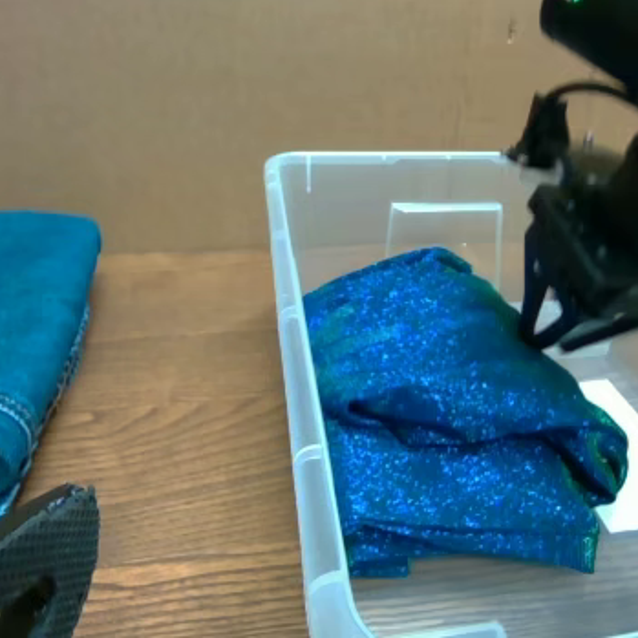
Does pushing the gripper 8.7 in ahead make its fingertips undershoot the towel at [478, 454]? Nope
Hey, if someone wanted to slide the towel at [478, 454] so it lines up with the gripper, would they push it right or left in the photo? Left
